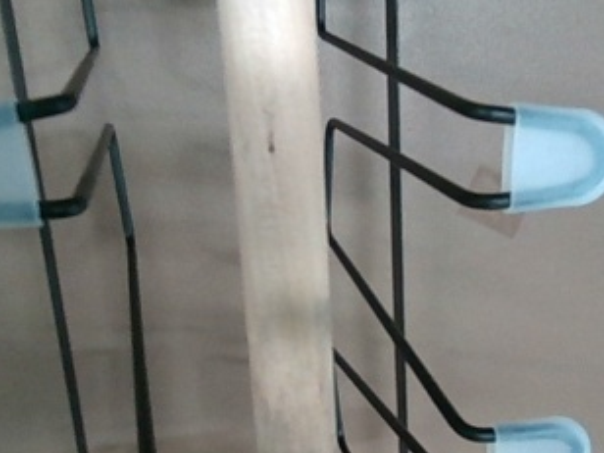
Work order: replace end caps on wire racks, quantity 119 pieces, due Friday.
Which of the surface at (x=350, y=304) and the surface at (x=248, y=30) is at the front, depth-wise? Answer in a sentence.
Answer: In the depth comparison of the surface at (x=350, y=304) and the surface at (x=248, y=30), the closer one is the surface at (x=248, y=30).
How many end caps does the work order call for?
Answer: 119 pieces
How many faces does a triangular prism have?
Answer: Five
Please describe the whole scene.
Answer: A pale wooden post runs from top to bottom near the middle of the photo, with bent black wire arms on both sides of it. Several of the arms end in translucent light blue caps. Behind them is a plain greyish-brown surface.
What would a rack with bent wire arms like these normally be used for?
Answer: Holding or hanging things
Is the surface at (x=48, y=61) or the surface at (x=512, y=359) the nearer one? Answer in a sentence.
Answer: In the depth comparison of the surface at (x=48, y=61) and the surface at (x=512, y=359), the closer one is the surface at (x=48, y=61).
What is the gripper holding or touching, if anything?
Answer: No gripper can be clearly seen
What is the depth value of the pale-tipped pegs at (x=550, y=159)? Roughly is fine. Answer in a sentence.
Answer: Looking through the camera, the pale-tipped pegs at (x=550, y=159) are about 14cm away.
